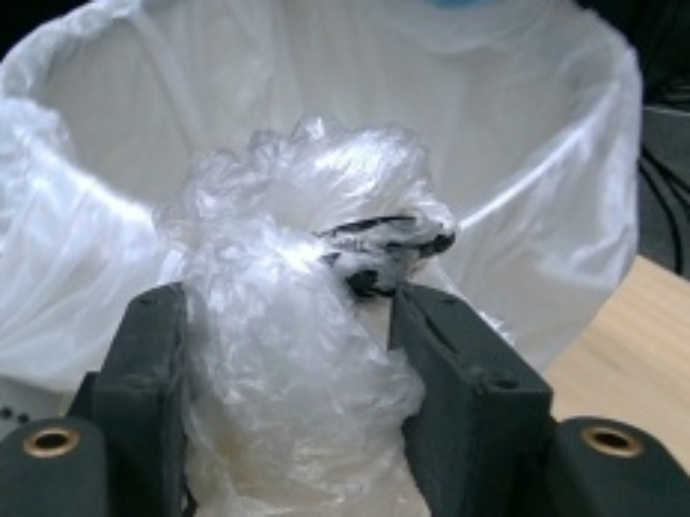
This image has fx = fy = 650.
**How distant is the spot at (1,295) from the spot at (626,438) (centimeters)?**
17.2 centimeters.

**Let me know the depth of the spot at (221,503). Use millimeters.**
102 millimeters.

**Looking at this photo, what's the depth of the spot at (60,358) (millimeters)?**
175 millimeters.

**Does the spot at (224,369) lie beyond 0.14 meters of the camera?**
No.

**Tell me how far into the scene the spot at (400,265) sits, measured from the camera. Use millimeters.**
128 millimeters.

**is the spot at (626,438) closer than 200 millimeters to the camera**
Yes.

